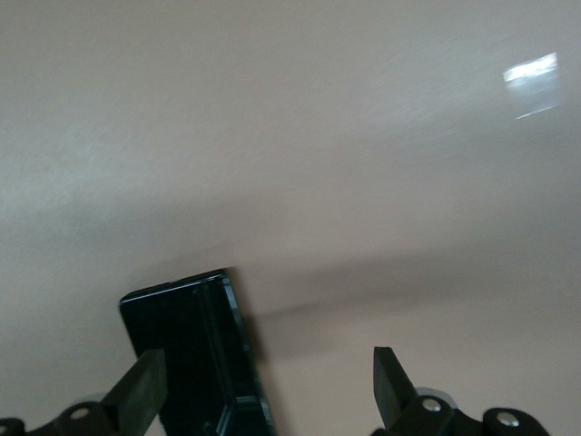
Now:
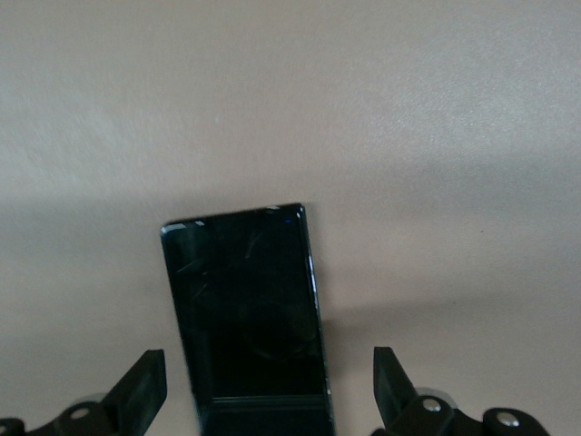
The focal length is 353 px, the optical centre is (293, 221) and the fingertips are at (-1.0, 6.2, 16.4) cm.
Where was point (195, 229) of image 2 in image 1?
[144, 302]
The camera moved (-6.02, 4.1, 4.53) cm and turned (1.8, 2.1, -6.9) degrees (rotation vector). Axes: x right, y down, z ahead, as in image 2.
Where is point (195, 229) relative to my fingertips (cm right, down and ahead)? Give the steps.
Match in image 1: (144, 302)
Lens distortion: small
Without the rotation = (144, 302) rotated by (-1.8, -2.1, 6.9) degrees = (118, 295)
Parallax in x = 118 - 195 = -77 px
Pixels from centre = 118 - 293 = -175 px
Depth = (focal length * move right - pixels from centre * move ahead) / parallax = (353 * (-6.02) - (-175) * 4.53) / (-77) = (-2125.06 - (-792.75)) / (-77) = -1332.31 / (-77) = 17.3 cm
Right of the camera = (x - centre x) * depth / focal length = (195 - 293) * 17.3 / 353 = -4.8 cm
Down from the camera = (y - centre y) * depth / focal length = (229 - 221) * 17.3 / 353 = 0.4 cm
From the fingertips = (right, down, depth) - fingertips = (-4.8, 0.4, 17.3) - (-1.0, 6.2, 16.4) = (-3.8, -5.8, 0.9) cm
If I closed now, would that point be between the fingertips? no
